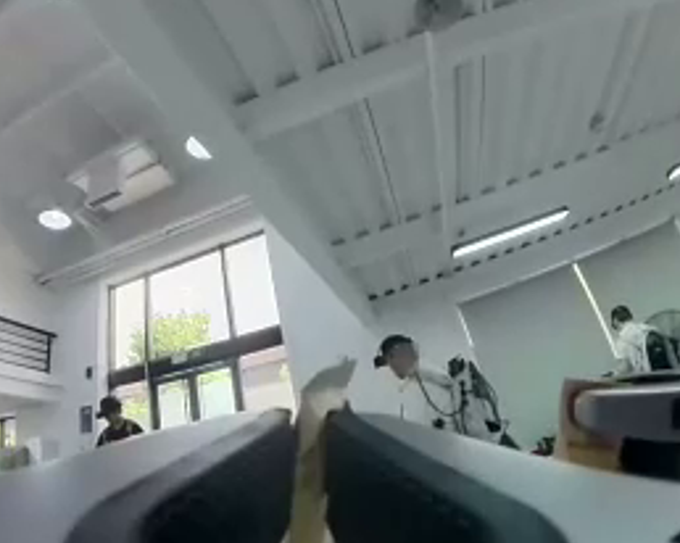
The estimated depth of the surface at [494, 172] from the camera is 3.2 m.
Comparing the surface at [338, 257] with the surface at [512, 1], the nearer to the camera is the surface at [512, 1].
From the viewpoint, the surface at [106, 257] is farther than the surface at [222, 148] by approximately 4.5 m.
